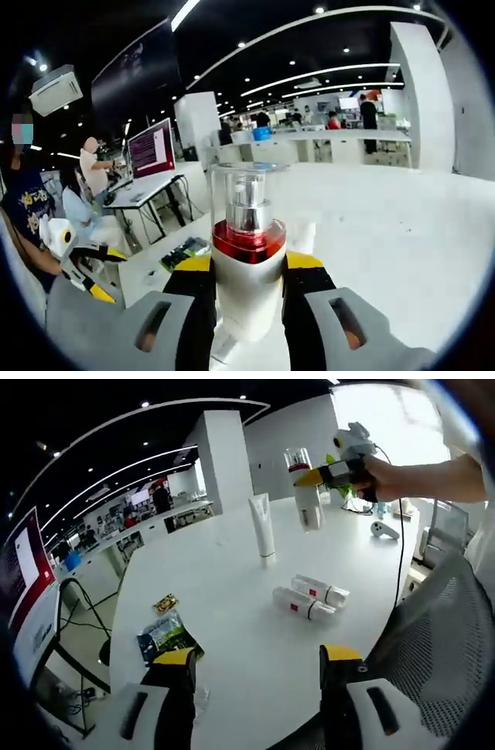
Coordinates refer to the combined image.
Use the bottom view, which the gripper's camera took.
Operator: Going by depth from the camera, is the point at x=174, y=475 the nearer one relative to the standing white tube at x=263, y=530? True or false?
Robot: false
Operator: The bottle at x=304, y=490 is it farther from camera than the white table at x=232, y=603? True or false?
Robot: false
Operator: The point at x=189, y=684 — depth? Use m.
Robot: Its depth is about 0.071m.
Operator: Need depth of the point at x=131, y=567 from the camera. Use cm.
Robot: Around 61.2cm.
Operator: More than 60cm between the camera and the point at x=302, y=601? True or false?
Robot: false
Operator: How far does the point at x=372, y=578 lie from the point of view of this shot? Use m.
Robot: That's 0.321m.
